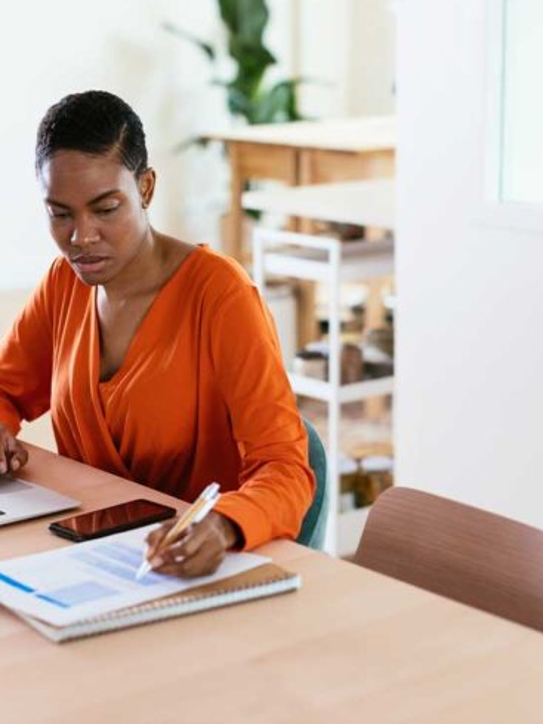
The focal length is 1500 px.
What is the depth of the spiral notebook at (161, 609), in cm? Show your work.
Edges: (35, 630), (296, 575)
Real span ≈ 26.5 cm
Span in the image = √((296 - 35)² + (630 - 575)²) = 267 px
Depth = focal length × real span / span in the image = 1500 × 26.5 / 267 = 148.9 cm
